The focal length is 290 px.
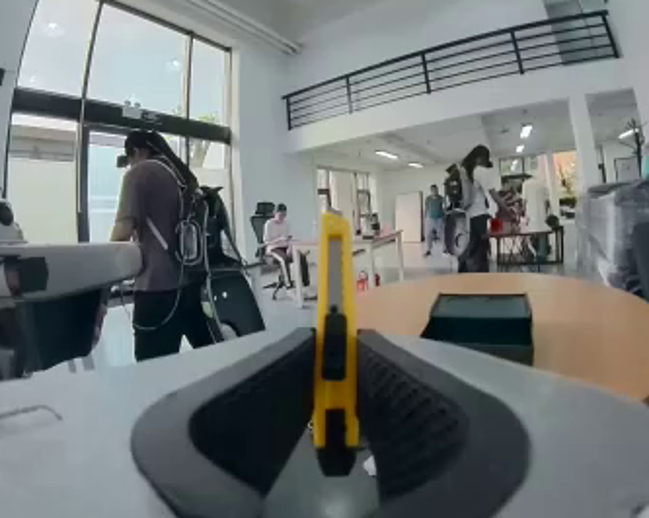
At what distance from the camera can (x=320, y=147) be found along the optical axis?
17.749 ft

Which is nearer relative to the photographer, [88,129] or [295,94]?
[88,129]

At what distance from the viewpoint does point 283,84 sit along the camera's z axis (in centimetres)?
534.5

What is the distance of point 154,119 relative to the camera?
361.7 centimetres

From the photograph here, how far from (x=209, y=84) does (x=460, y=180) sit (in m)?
4.348

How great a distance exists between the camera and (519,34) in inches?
120.12

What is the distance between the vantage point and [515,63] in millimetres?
3220

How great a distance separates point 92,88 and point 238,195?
9.158 feet

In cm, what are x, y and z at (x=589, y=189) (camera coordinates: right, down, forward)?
(144.9, -29.0, 124.4)

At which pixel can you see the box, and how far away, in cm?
(484, 320), 64.3 cm

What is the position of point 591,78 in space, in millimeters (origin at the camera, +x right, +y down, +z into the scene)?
(3694, -2206, 2614)

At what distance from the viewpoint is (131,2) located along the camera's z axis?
279.9 centimetres

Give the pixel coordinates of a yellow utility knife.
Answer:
[334, 332]

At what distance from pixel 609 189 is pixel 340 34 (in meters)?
5.432

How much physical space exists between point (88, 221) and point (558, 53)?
271.03 inches

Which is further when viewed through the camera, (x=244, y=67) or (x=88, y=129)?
(x=244, y=67)

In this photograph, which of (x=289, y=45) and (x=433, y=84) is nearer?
(x=433, y=84)

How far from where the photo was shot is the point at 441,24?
359.5 centimetres

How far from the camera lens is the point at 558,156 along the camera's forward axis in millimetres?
6325
